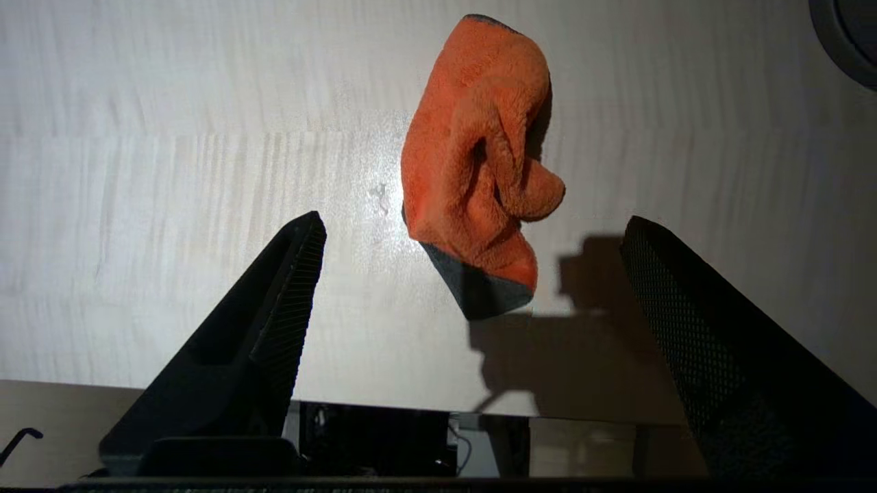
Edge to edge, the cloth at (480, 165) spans 4.4 inches.
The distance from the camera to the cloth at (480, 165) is 9.9 inches.
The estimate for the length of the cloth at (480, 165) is 6.7 inches.
